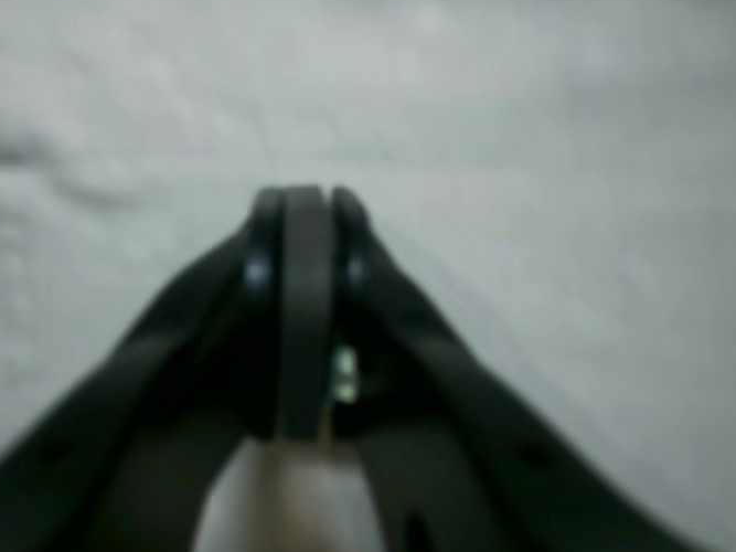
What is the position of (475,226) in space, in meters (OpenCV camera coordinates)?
(0.021, -0.010, 0.125)

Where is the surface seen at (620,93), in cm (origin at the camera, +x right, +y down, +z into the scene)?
(4.7, -3.5, 12.0)

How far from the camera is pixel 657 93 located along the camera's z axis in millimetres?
119

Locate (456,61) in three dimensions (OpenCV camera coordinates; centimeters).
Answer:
(1.7, -4.2, 11.8)

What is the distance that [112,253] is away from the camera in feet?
0.422

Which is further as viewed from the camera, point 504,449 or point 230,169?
point 230,169

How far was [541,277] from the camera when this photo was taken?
126mm

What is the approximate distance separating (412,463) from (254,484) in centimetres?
6.7

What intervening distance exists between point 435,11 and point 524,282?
0.056 m

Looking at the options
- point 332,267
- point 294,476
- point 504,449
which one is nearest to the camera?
point 504,449

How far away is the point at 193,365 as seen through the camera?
7.7cm

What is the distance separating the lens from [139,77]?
120 mm

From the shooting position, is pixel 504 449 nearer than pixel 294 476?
Yes

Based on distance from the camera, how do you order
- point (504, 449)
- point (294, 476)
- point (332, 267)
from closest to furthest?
point (504, 449)
point (332, 267)
point (294, 476)

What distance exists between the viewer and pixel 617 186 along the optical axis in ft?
0.400

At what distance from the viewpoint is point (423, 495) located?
3.09 inches

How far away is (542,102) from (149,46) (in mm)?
80

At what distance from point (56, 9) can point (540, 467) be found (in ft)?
0.410

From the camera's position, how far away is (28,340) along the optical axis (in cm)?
13.1

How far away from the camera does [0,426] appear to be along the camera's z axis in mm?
135
